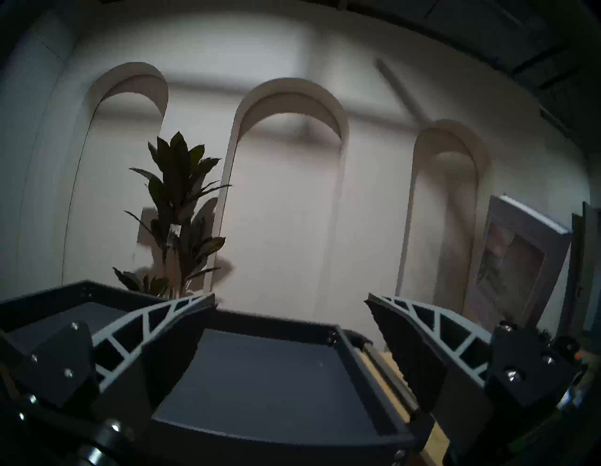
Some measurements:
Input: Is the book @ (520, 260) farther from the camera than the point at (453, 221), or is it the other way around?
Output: The point at (453, 221)
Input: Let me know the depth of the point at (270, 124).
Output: 1.70 m
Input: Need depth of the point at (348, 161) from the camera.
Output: 1.55 m
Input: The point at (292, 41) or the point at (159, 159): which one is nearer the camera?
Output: The point at (159, 159)
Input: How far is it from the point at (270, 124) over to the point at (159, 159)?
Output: 0.88 m
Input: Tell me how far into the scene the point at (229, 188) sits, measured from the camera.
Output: 1.67 m
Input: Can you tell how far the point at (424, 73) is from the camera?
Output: 1.63 m
